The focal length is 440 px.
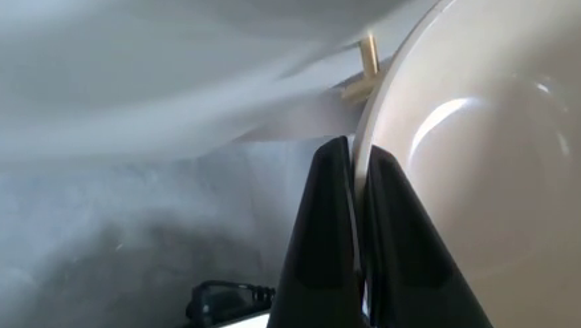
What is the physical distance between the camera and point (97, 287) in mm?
707

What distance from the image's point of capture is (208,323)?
580 mm

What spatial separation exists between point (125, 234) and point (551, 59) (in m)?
0.694

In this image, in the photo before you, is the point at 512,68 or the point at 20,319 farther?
the point at 20,319

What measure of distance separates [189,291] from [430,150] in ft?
2.262

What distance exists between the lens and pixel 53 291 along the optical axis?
2.223 ft

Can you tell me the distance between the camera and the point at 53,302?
67.8 cm

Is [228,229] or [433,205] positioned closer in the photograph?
[433,205]

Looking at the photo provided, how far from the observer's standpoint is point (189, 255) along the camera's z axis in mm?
783

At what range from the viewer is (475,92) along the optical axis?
0.178 metres

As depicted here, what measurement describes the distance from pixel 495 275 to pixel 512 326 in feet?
0.069

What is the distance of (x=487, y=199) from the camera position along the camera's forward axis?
7.13 inches

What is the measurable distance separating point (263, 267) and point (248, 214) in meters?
0.112

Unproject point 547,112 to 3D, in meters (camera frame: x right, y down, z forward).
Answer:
(0.113, -0.023, 0.181)

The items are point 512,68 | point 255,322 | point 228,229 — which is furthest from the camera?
point 228,229

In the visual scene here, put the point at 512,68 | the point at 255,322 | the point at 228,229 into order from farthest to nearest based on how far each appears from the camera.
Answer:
1. the point at 228,229
2. the point at 255,322
3. the point at 512,68

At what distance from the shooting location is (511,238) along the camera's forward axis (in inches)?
7.13

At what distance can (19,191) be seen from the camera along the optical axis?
658 millimetres

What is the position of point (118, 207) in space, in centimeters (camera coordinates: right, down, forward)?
(-27.9, 7.2, 72.5)

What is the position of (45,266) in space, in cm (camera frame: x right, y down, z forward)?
(-36.8, 15.5, 67.2)

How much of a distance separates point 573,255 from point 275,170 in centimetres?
70.5

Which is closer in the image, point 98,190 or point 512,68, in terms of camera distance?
point 512,68
